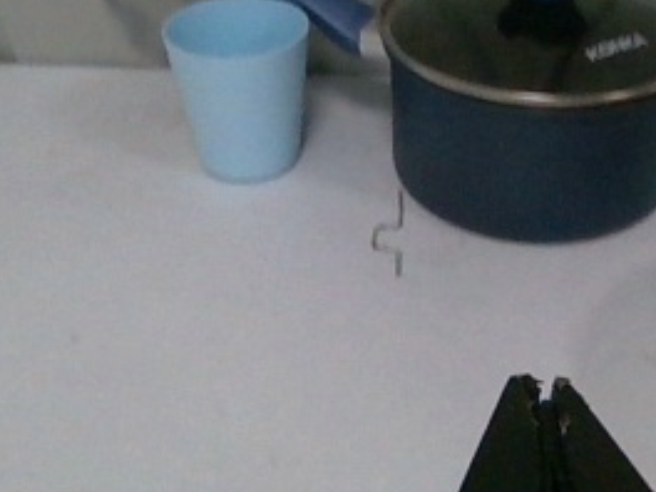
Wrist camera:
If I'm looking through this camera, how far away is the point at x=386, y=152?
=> 57.5 cm
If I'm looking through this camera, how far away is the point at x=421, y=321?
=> 46.1 cm
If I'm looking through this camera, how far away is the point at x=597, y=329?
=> 45.0 cm
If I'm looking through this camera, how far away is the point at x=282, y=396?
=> 42.9 cm
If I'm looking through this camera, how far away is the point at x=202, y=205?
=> 54.1 cm
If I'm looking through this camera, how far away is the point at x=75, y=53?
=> 65.4 cm
